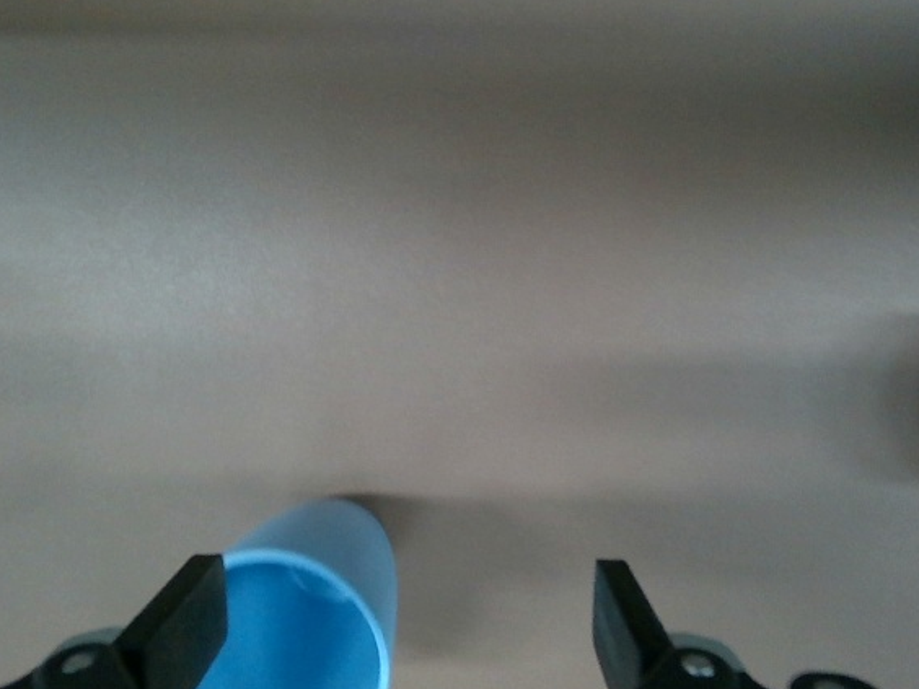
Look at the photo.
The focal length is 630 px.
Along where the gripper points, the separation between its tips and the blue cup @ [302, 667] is 8.7 centimeters.
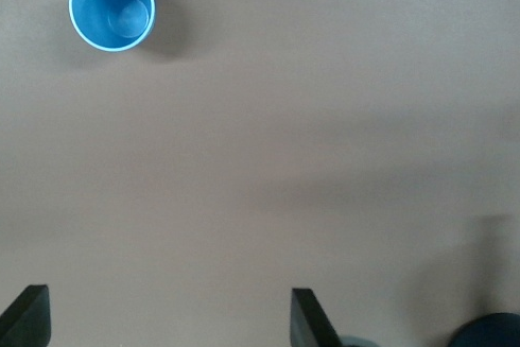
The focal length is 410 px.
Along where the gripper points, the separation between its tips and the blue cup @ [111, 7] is 32.5 centimeters.
